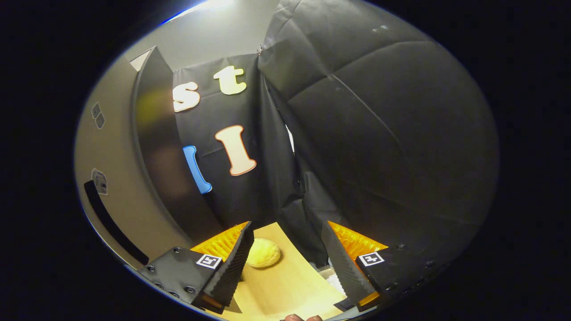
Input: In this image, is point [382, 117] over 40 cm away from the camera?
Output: no
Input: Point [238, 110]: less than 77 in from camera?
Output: yes
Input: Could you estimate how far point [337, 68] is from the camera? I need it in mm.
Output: about 248 mm
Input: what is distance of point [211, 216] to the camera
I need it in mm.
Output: about 550 mm
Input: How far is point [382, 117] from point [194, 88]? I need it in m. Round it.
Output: about 0.98 m
